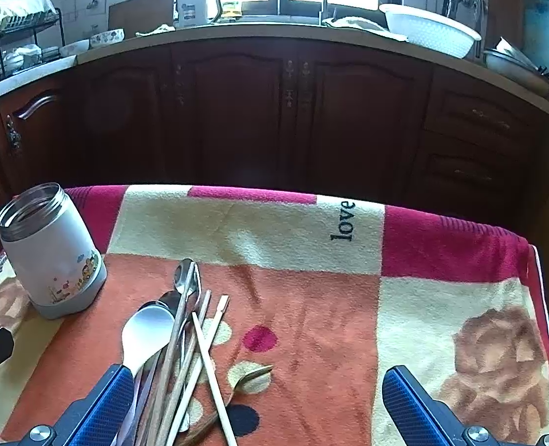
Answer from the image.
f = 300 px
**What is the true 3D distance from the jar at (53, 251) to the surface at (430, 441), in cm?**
32

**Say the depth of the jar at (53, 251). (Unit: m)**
0.24

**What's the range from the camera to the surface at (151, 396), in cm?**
21

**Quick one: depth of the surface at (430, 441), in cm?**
6

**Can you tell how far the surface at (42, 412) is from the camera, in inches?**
7

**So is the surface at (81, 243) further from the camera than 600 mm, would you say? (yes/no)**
No

